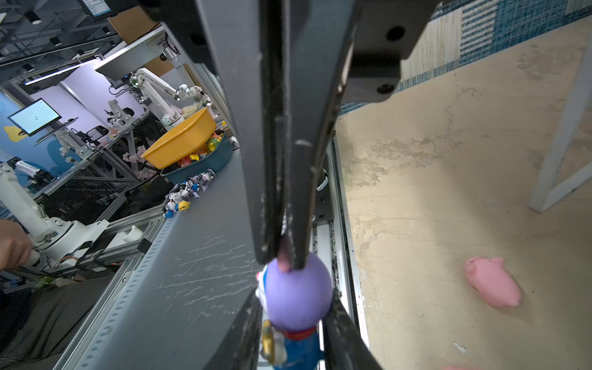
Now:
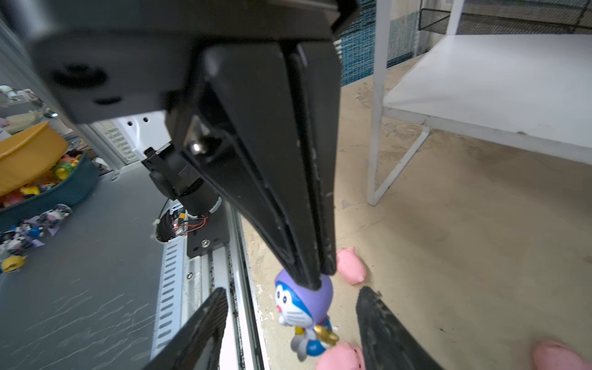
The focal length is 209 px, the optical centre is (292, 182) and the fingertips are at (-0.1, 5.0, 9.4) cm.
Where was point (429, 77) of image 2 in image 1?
out of view
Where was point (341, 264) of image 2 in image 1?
[478, 275]
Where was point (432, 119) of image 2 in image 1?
out of view
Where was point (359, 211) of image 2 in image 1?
[511, 216]
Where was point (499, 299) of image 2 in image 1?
out of view
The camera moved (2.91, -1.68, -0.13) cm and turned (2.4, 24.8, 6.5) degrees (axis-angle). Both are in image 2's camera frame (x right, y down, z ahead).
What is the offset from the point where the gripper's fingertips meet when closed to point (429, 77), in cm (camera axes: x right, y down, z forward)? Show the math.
Match in image 1: out of view, so can't triangulate
Depth by eye ≈ 23.5 cm
Right of the camera ≈ 15.4 cm
Down from the camera ≈ -11.1 cm
From the fingertips = (right, down, depth) − fingertips = (15.4, -11.1, 23.5) − (-0.1, 5.0, 9.4) = (15.5, -16.1, 14.1) cm
Between the fingers? no
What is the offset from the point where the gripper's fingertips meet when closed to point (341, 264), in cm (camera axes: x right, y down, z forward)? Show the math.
Match in image 1: (478, 275)
Lens distortion: small
Without the rotation = (478, 275) rotated by (-2.4, -24.8, -6.5) degrees = (364, 250)
Shift in x = 364 − 341 = 23 px
Pixels from centre = 364 − 292 = 72 px
Depth = (focal length × move right − pixels from centre × move ahead) / shift = (209 × 2.91 − 72 × (-0.13)) / 23 = (608.19 − (-9.36)) / 23 = 617.55 / 23 = 26.8 cm
Right of the camera ≈ 6.2 cm
Down from the camera ≈ 9.8 cm
From the fingertips = (right, down, depth) − fingertips = (6.2, 9.8, 26.8) − (-0.1, 5.0, 9.4) = (6.3, 4.8, 17.4) cm
Between the fingers? no
